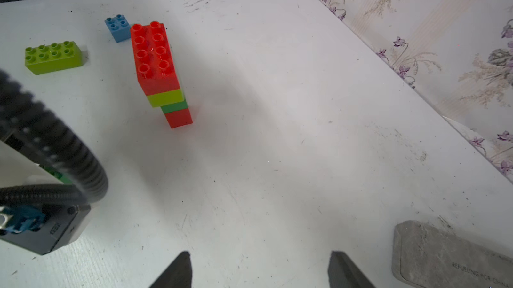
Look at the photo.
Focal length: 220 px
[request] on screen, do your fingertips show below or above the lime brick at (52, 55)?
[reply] Below.
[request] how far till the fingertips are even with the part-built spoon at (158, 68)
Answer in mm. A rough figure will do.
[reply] 138 millimetres.
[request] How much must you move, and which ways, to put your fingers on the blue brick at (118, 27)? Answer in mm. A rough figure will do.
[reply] 239 millimetres left, 88 millimetres up, 338 millimetres forward.
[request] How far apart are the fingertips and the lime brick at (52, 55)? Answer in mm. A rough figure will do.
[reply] 414 millimetres.
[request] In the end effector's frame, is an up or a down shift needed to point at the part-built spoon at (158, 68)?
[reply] Up.
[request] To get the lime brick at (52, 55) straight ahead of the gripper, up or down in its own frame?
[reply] Up.
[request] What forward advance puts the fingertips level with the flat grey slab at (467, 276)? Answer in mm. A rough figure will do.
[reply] 98 millimetres.
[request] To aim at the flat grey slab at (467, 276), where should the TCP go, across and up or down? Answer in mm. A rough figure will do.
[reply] 242 millimetres right, 156 millimetres down.
